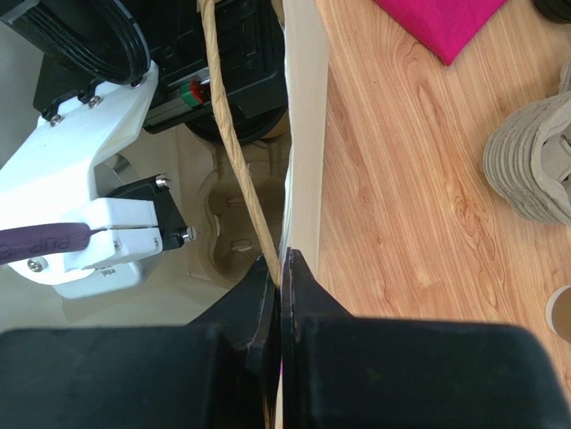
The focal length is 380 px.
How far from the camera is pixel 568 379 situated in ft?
1.469

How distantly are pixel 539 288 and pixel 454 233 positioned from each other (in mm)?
122

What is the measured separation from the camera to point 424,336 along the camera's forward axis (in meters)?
0.033

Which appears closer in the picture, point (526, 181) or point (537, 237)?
point (526, 181)

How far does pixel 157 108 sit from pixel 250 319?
0.095 m

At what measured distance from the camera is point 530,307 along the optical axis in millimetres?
436

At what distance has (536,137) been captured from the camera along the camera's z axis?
317 millimetres

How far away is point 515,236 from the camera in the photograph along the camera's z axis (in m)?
0.429

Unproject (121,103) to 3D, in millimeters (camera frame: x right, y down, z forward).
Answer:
(-57, -38, 131)

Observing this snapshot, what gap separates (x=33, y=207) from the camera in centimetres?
11.2

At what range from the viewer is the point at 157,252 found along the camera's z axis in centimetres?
11.9

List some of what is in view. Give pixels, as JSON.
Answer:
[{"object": "twine handle", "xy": [234, 143]}]

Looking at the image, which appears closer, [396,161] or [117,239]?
[117,239]

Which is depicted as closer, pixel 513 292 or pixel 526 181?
pixel 526 181

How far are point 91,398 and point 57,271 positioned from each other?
104 millimetres

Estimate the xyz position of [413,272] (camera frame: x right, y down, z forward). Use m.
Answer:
(0.137, 0.062, 0.416)

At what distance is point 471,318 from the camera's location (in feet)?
1.404

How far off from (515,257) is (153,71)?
17.17 inches
